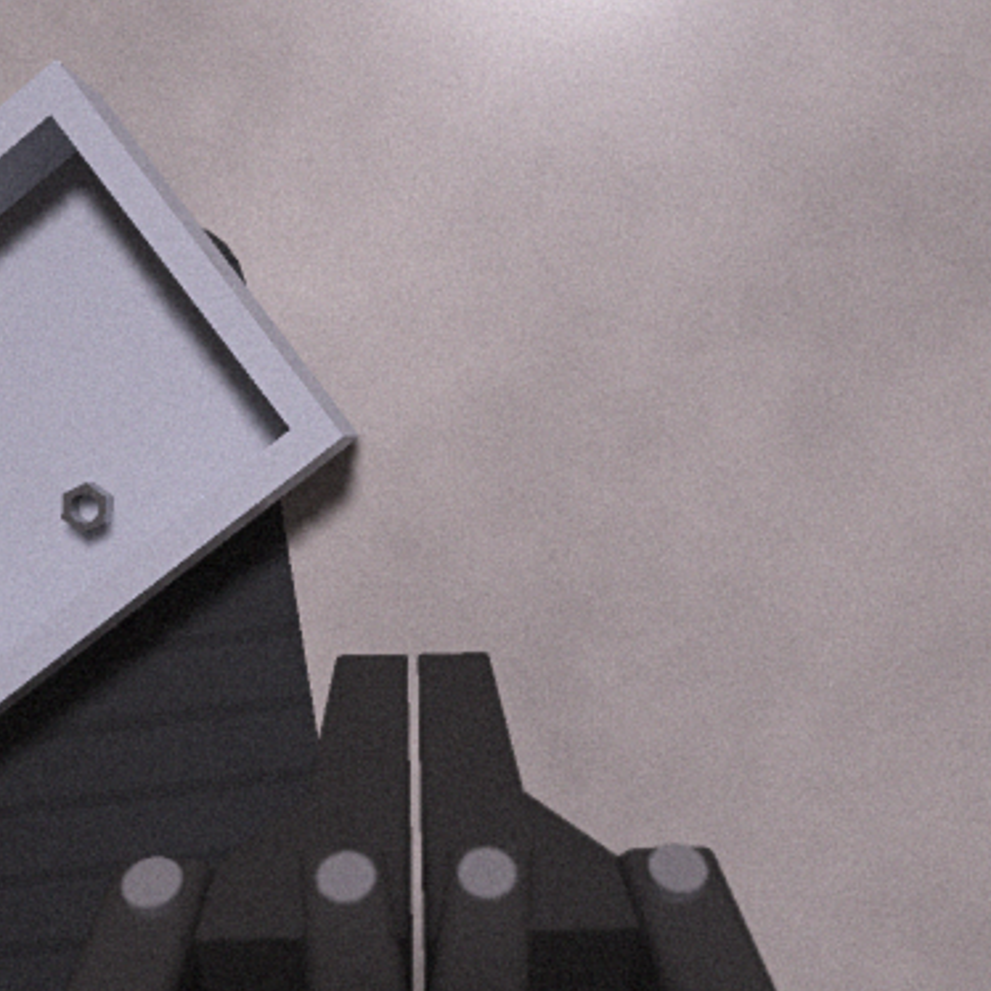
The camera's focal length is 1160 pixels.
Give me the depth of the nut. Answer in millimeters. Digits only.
254
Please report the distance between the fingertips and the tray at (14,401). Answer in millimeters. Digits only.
169
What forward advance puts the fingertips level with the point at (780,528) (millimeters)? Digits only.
111
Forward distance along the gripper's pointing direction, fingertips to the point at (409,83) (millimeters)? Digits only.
171
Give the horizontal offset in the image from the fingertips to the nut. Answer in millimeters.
left: 73
